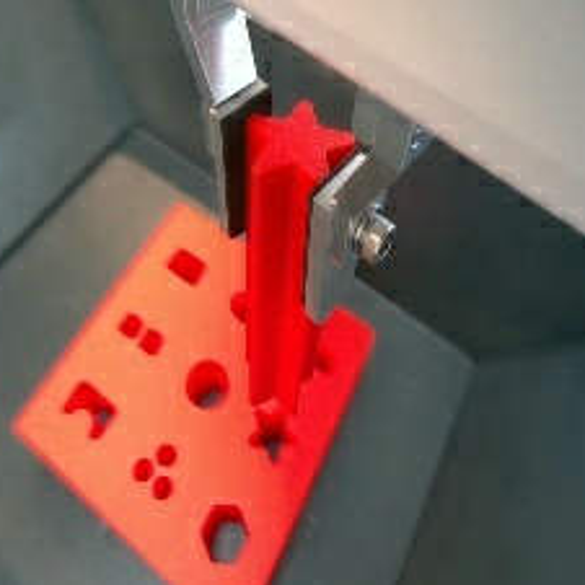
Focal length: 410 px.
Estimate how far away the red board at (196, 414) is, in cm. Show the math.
Real size ≈ 23.2 cm
Edge pixels: (79, 336), (309, 491)
Apparent size = √((309 - 79)² + (491 - 336)²) = 277 px
Depth = focal length · real size / apparent size = 410 · 23.2 / 277 = 34.3 cm
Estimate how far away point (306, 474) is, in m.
0.33
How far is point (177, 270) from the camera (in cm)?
42.0
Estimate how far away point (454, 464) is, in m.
0.37
